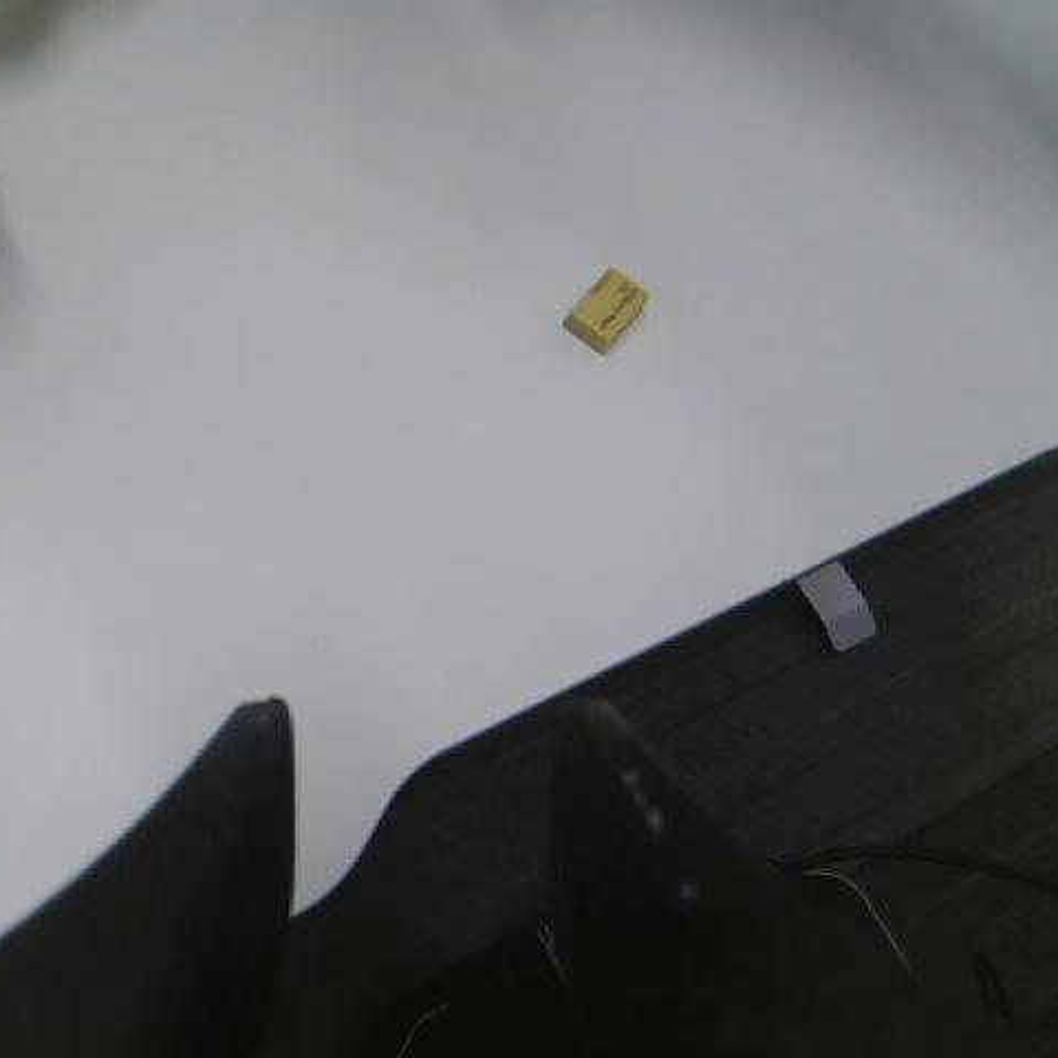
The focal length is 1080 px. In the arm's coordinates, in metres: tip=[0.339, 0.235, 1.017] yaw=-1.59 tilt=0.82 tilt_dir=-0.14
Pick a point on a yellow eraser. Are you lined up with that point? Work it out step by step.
Yellow eraser: pixel (613, 303)
Going straight down, the gripper lands at: (309, 924)
Offset right in the picture ≈ 0.115 m
Offset up in the picture ≈ 0.240 m
Picture right, in the arm's axes = (cos(yaw), sin(yaw)) = (cos(-1.59), sin(-1.59)) = (-0.019, -1.000)
Picture up, in the arm's axes = (-sin(yaw), cos(yaw)) = (1.000, -0.019)
Move = offset right * picture right + offset up * picture up = 0.115 * (-0.019, -1.000) + 0.240 * (1.000, -0.019) = (0.238, -0.120) m
Goal = tip + move = (0.339, 0.235) + (0.238, -0.120) = (0.577, 0.115) m
Distance to move = sqrt(0.238^2 + (-0.120)^2) = 0.267 m
Lined up (within 0.02 m)? 0.267 >= 0.02, so no
